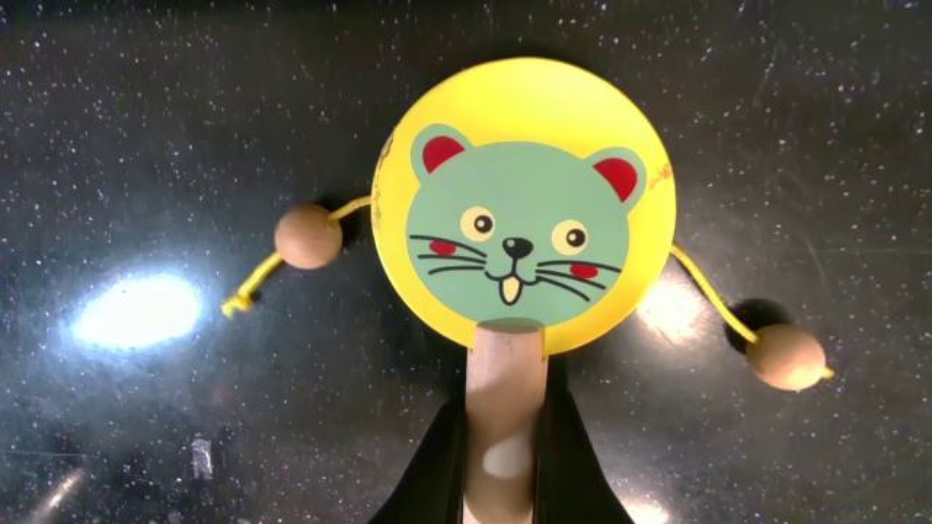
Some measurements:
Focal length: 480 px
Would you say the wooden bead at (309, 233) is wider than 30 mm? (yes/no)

No.

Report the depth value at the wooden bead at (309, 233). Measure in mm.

90

